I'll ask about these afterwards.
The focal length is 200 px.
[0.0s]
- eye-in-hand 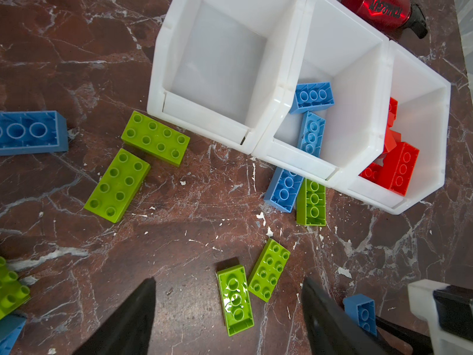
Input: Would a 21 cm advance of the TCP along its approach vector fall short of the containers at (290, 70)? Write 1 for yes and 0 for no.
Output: 0
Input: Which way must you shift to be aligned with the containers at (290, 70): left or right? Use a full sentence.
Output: Aligning the TCP with the containers at (290, 70) requires a shift to the right.
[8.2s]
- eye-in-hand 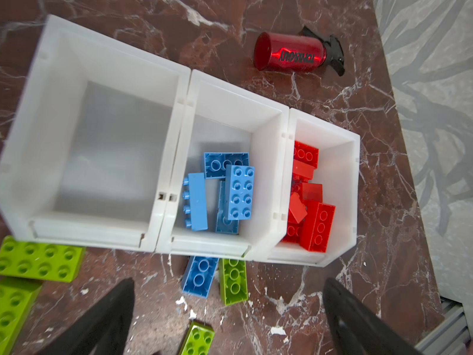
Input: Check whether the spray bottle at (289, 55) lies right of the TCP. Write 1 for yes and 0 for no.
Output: 1
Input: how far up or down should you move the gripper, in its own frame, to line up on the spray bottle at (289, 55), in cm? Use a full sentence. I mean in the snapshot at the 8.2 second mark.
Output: The gripper's vertical error to the spray bottle at (289, 55), expressed in its own frame, is 10.5 cm up.
